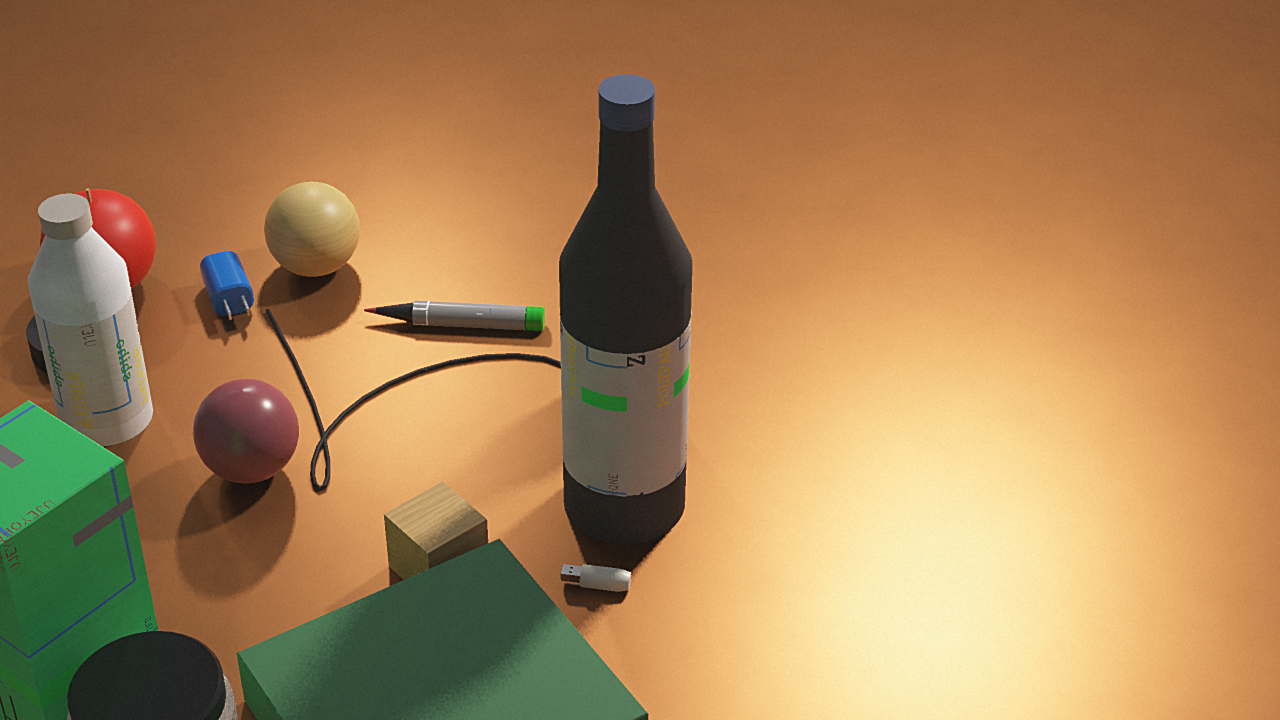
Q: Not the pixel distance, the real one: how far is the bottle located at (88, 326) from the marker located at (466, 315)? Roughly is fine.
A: Roughly 0.3 metres
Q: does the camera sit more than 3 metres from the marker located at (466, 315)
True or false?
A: False
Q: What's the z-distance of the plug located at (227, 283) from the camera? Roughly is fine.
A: Roughly 1.4 metres
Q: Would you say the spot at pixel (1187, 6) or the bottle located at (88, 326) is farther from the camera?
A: The spot at pixel (1187, 6)
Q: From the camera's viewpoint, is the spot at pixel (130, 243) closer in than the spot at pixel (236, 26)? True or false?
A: True
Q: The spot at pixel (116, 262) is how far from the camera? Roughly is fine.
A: Roughly 1.3 metres
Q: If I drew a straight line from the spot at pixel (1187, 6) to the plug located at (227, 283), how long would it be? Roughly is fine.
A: Roughly 0.9 metres
